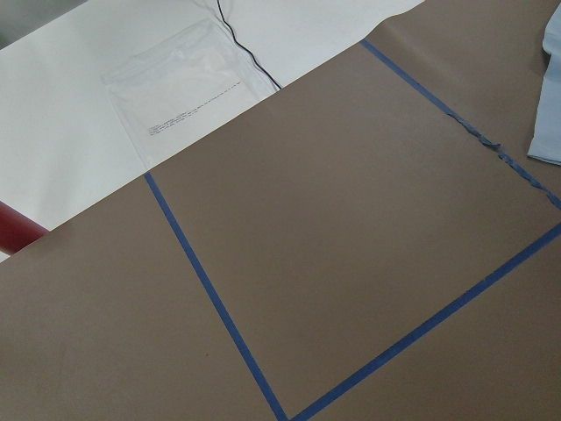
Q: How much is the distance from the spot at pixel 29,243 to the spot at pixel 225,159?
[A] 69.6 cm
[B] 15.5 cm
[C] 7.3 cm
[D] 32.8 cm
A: D
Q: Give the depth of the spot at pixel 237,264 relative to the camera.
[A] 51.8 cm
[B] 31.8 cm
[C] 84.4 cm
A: A
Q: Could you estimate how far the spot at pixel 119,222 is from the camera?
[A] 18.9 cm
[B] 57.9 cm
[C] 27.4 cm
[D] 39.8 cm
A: B
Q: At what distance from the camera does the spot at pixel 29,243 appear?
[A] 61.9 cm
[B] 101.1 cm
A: A
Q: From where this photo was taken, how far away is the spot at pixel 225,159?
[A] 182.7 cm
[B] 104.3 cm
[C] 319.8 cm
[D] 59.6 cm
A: D
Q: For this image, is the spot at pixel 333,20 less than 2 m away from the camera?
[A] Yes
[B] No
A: A
